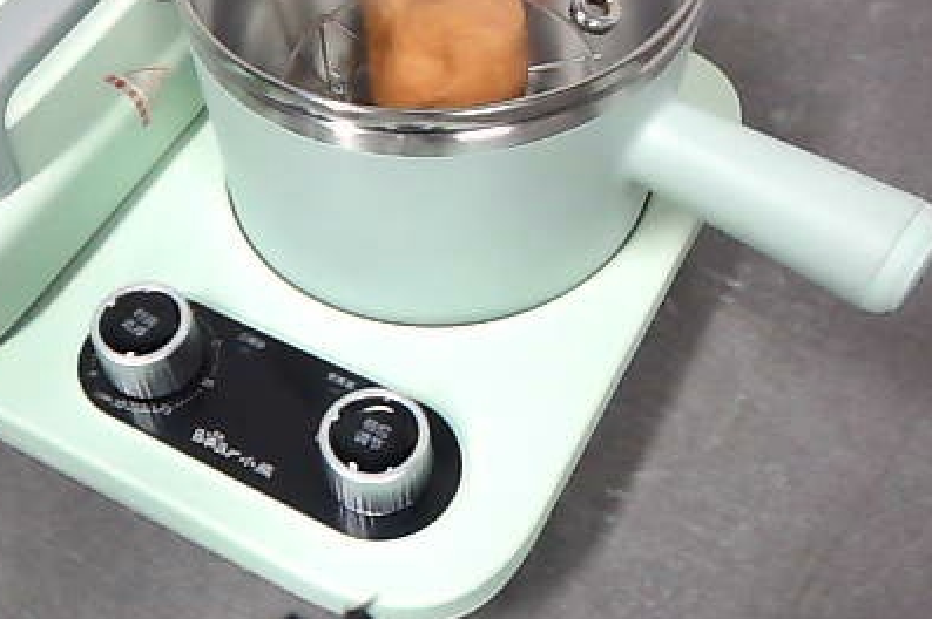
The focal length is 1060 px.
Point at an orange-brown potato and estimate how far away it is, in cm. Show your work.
Location: (440, 1)
Opposite edges: (365, 18), (525, 15)
Size in pixels = √((525 − 365)² + (18 − 15)²) = 160 px
Physical size ≈ 4.8 cm
Depth = focal length × physical size ÷ size in pixels = 1060 × 4.8 ÷ 160 = 31.8 cm
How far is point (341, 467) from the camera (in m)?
0.30
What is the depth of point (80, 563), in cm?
37.9
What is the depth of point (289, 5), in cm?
35.3
